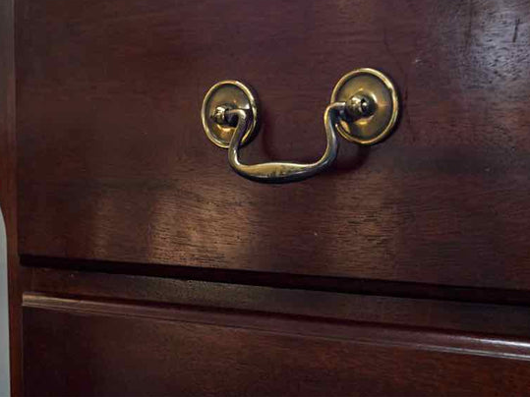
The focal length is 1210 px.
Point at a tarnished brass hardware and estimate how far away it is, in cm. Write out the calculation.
Position in the image: (342, 116)
Edges: (206, 134), (397, 108)
Size in the image = sqrt((397 - 206)^2 + (134 - 108)^2) = 193 px
Physical size ≈ 10.0 cm
Distance from the camera = focal length * physical size / size in the image = 1210 * 10.0 / 193 = 62.7 cm
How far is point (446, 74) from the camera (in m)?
0.602
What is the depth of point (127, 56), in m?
0.713
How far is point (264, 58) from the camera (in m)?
0.658
